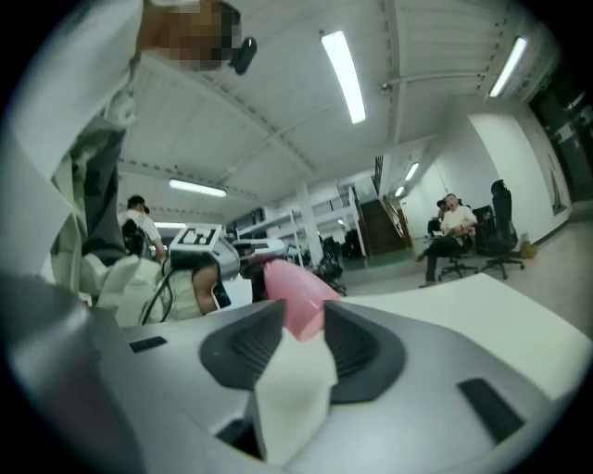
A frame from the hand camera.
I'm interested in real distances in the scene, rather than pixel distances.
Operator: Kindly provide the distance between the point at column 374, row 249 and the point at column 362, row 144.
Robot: 312.0 cm
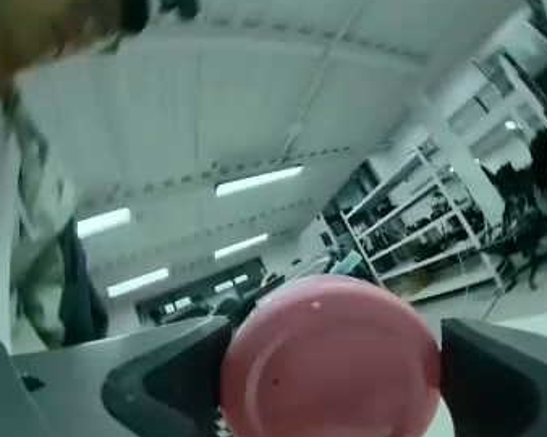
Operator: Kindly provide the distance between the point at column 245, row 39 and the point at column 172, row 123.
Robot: 113.4 cm
